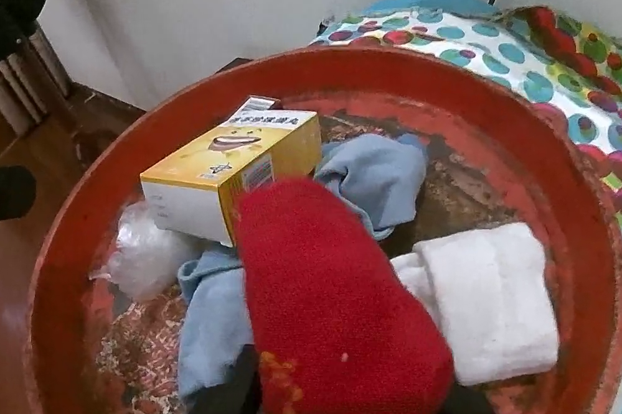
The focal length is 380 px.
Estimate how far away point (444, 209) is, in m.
0.211
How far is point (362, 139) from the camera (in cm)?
19.3
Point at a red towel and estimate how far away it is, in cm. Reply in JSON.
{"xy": [354, 360], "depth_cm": 8.8}
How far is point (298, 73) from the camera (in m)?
0.273
